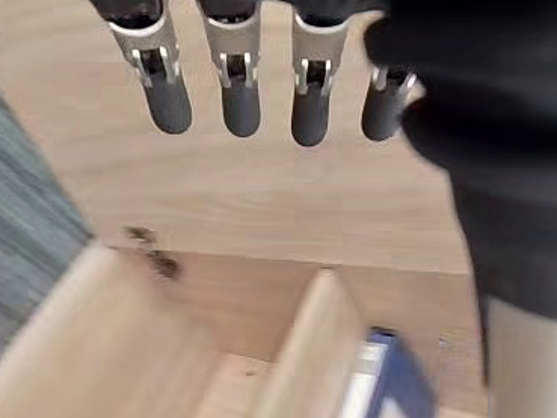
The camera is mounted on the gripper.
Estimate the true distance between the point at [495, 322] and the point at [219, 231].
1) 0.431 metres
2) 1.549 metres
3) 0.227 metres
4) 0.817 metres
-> 1
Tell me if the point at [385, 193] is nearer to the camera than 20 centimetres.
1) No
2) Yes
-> 1
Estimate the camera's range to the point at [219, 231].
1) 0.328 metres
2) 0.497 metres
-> 2
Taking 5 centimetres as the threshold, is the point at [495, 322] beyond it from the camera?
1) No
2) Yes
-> 2
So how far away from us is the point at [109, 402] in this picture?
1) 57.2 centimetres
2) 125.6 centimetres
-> 1
